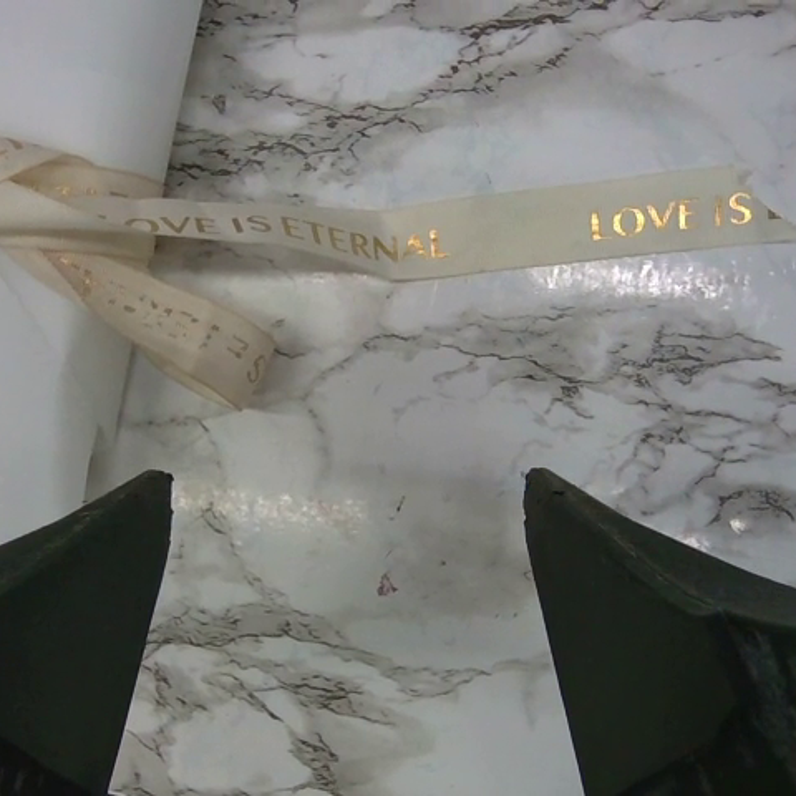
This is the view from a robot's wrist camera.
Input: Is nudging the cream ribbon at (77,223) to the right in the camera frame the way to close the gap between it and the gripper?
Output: Yes.
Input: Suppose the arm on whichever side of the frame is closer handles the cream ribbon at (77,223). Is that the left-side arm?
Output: Yes.
